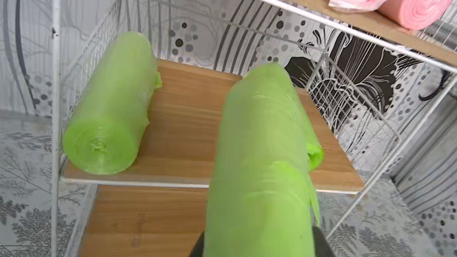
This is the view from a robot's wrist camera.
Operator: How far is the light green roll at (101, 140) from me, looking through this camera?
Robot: Somewhere near 18.2 cm.
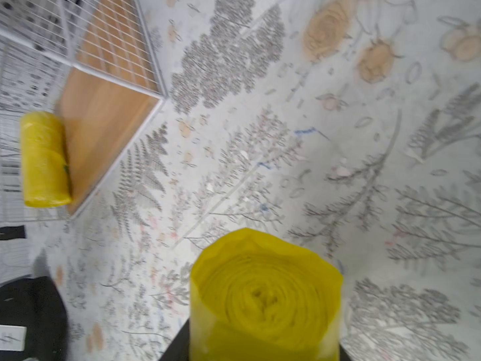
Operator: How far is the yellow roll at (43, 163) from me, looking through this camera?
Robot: Somewhere near 33.9 cm.
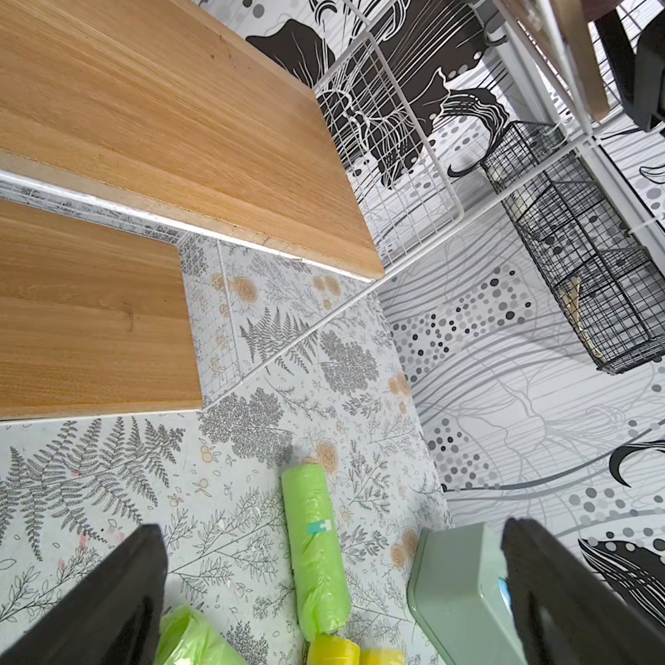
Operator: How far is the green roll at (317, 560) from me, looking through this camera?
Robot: Somewhere near 41.0 cm.
